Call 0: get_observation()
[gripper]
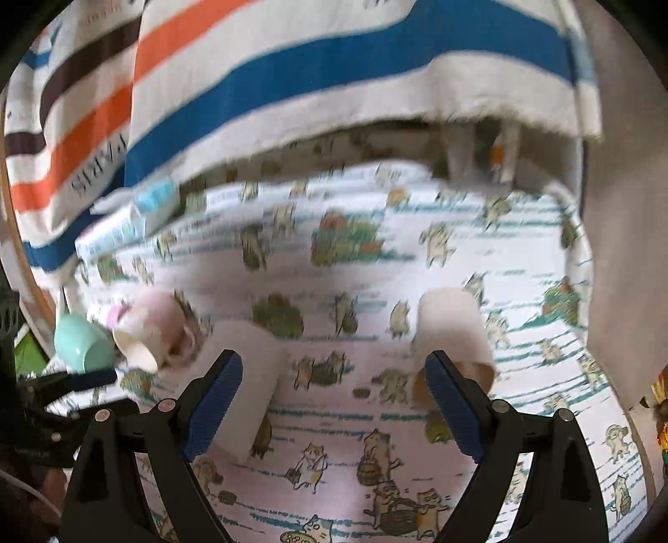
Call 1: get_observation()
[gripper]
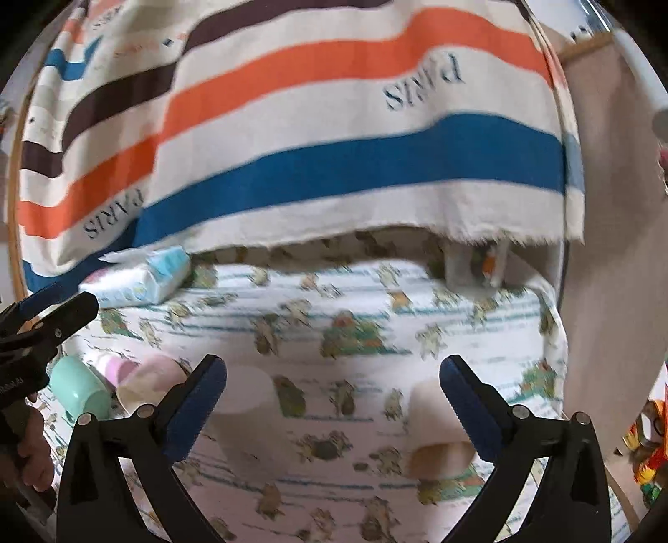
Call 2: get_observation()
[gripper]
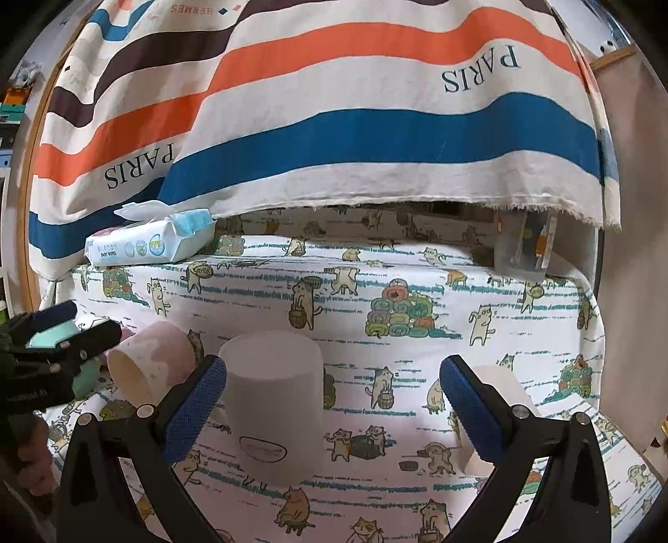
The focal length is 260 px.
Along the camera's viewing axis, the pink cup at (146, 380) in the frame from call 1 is 243 millimetres out.
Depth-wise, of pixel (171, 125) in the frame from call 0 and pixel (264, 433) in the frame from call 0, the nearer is pixel (264, 433) in the frame from call 0.
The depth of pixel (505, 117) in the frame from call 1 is 156 millimetres.
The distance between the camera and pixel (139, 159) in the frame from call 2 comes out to 271 millimetres.
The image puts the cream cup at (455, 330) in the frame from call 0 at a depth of 192 millimetres.
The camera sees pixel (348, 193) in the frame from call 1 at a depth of 280 millimetres.
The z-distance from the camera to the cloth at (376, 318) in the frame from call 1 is 281 millimetres.
